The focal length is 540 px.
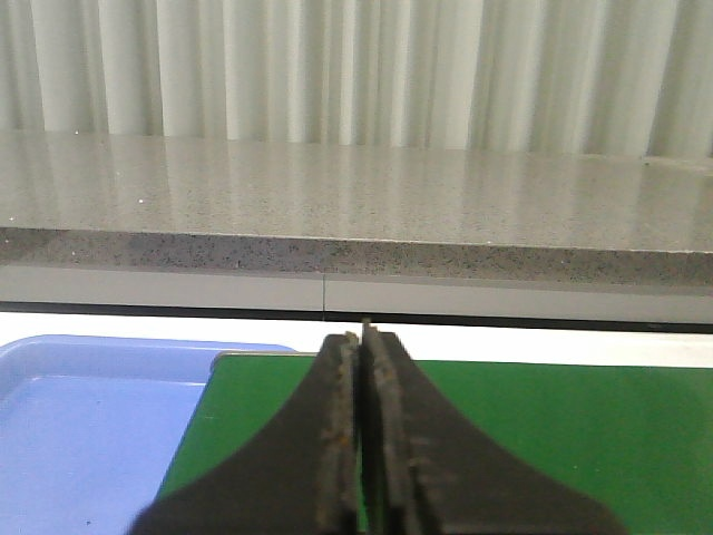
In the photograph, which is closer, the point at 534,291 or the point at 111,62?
the point at 534,291

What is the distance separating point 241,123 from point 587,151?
66.5 centimetres

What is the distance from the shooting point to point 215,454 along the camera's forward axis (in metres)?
0.30

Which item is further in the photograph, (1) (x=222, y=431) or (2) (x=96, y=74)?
(2) (x=96, y=74)

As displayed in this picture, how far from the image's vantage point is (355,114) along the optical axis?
104.9cm

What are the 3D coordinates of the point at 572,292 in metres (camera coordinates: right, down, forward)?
(0.227, 0.053, 0.579)

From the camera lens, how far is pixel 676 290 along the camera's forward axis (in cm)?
58.3

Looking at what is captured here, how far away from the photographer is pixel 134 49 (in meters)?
1.02

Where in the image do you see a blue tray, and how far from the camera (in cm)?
[79, 425], 41.0 cm

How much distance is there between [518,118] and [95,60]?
2.627ft

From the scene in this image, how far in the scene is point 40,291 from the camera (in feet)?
1.90

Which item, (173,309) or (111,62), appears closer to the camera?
(173,309)

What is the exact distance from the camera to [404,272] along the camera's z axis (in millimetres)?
568

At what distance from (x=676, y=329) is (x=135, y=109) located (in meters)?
0.96

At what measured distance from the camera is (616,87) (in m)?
1.02

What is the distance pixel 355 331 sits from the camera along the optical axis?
560 mm

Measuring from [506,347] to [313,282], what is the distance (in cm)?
20.4

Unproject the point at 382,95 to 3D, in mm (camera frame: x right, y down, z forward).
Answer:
(48, -282, 1046)
